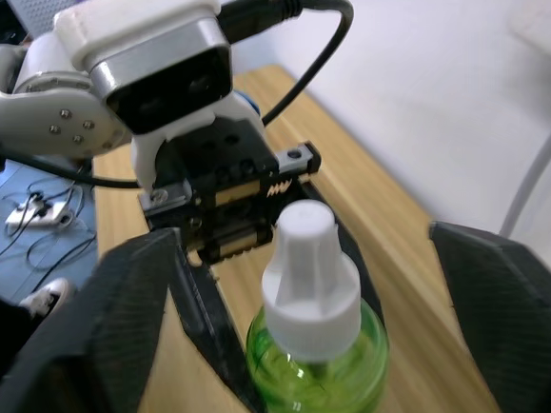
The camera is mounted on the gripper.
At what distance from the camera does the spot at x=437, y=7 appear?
23.4 cm
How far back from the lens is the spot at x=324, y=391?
10.0 cm
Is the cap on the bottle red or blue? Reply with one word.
White
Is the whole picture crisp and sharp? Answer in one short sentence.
No, the picture looks somewhat soft and blurry, especially the dark shapes at the sides.
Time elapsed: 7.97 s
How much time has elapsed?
7.97 seconds
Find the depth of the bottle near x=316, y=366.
10.2 cm
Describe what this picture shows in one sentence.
A green bottle with a white cap stands near a black and white robotic arm over a wooden surface beside a white wall.
